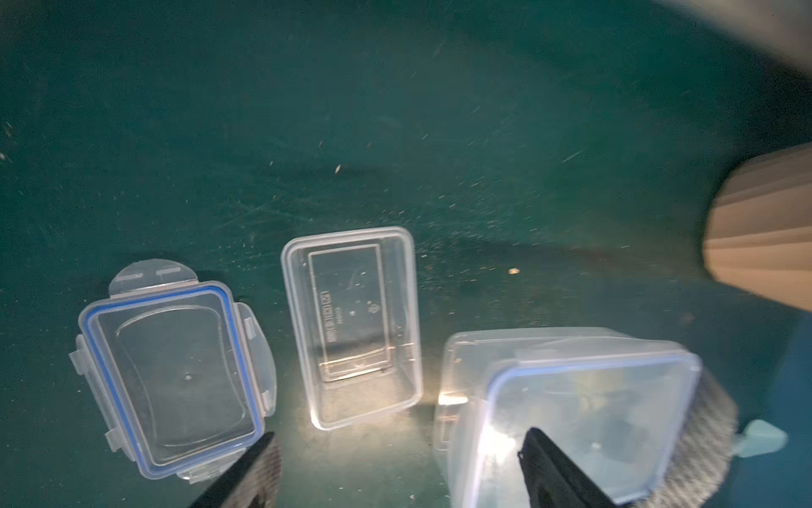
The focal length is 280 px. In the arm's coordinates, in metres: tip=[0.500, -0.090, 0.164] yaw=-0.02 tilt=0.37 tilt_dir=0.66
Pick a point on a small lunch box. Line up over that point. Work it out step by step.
Small lunch box: at (351, 325)
Where the gripper would land: (348, 298)
Error right in the picture ≈ 0.001 m
Error up in the picture ≈ -0.023 m
Picture right, in the arm's axes = (cos(yaw), sin(yaw)) = (cos(-0.02), sin(-0.02)) = (1.000, -0.020)
Picture up, in the arm's axes = (-sin(yaw), cos(yaw)) = (0.020, 1.000)
Move = error right · picture right + error up · picture up = 0.001 · (1.000, -0.020) + (-0.023) · (0.020, 1.000) = (0.001, -0.023) m
Target = tip + move = (0.500, -0.090) + (0.001, -0.023) = (0.501, -0.113) m
Length of the move = √(0.001² + (-0.023)²) = 0.023 m
Lined up already (within 0.02 m)? 0.023 ≥ 0.02, so no
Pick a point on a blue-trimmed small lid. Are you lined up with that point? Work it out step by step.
Blue-trimmed small lid: at (171, 378)
Where the gripper would land: (348, 298)
Error right in the picture ≈ -0.131 m
Error up in the picture ≈ -0.046 m
Picture right, in the arm's axes = (cos(yaw), sin(yaw)) = (cos(-0.02), sin(-0.02)) = (1.000, -0.020)
Picture up, in the arm's axes = (-sin(yaw), cos(yaw)) = (0.020, 1.000)
Move = error right · picture right + error up · picture up = -0.131 · (1.000, -0.020) + (-0.046) · (0.020, 1.000) = (-0.132, -0.043) m
Target = tip + move = (0.500, -0.090) + (-0.132, -0.043) = (0.368, -0.133) m
Length of the move = √((-0.132)² + (-0.043)²) = 0.139 m
Lined up (within 0.02 m)? 0.139 ≥ 0.02, so no
